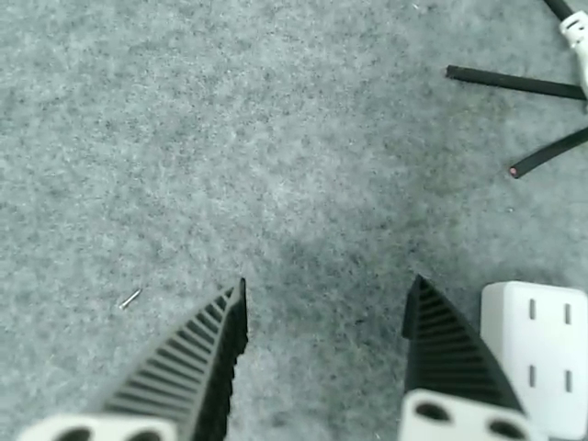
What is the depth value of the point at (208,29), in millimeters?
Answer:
152 millimeters.
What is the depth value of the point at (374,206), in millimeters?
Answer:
149 millimeters.
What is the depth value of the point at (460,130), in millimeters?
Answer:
149 millimeters.
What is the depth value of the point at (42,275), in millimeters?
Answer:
146 millimeters.
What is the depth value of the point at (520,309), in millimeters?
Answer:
132 millimeters.
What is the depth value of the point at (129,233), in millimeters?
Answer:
147 millimeters.
